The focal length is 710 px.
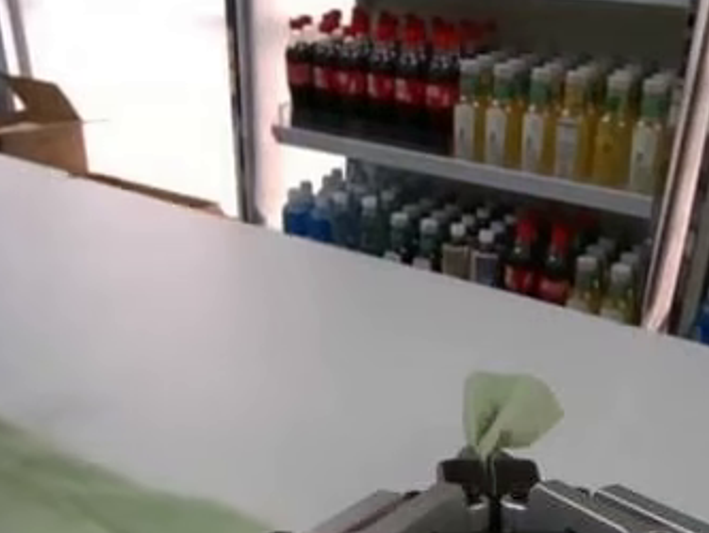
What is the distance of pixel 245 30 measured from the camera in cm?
246.0

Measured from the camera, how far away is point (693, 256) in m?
1.169

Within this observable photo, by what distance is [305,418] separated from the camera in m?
0.466

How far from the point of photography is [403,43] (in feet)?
4.752

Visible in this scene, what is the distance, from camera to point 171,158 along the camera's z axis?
2887mm

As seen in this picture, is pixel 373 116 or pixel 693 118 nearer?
pixel 693 118

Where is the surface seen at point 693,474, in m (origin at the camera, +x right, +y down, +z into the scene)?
(0.205, 0.126, 0.395)

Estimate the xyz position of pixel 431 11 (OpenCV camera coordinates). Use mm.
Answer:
(189, -606, 1724)

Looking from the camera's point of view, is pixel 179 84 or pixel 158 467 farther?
pixel 179 84

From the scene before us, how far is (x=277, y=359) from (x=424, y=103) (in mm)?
999

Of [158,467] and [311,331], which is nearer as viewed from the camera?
[158,467]

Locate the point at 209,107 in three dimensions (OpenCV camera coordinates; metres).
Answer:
(-0.501, -0.560, 2.679)

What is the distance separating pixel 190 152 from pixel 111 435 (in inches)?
97.01

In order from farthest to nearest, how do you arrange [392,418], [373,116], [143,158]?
[143,158] → [373,116] → [392,418]

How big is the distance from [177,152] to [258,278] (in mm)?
2291

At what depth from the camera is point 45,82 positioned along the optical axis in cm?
295.4

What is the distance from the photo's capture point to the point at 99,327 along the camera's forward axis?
0.596m

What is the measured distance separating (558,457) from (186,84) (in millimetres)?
2523

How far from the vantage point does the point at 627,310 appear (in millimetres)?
1286

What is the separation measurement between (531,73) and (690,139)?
40.5cm

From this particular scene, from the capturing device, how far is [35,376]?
52.5 centimetres

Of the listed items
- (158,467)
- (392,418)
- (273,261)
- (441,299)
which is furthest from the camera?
(273,261)

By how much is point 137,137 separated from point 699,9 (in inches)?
93.46
